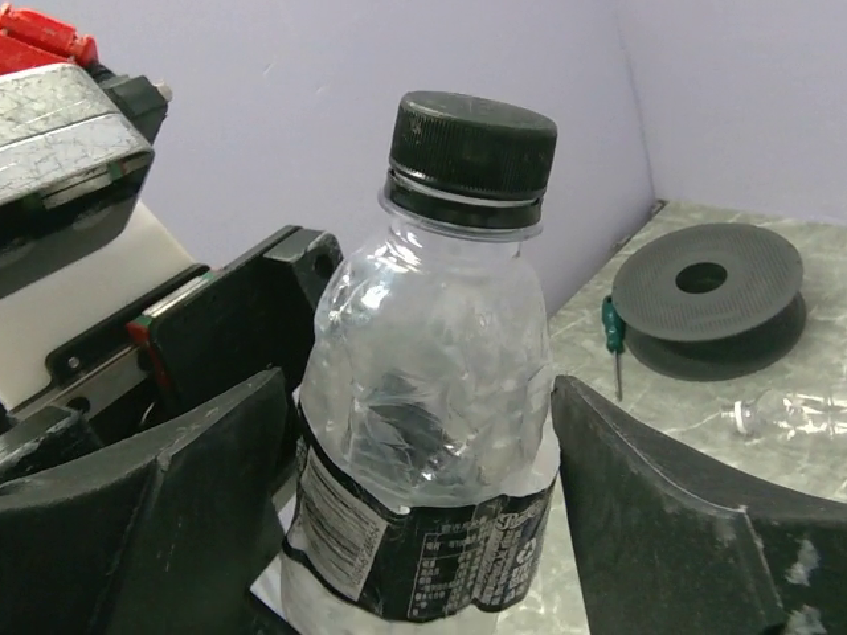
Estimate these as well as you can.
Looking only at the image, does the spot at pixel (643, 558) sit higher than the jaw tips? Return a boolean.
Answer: false
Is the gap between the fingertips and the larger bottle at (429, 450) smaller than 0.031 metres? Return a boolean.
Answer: false
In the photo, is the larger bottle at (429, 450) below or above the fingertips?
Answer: below
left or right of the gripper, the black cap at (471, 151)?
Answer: right
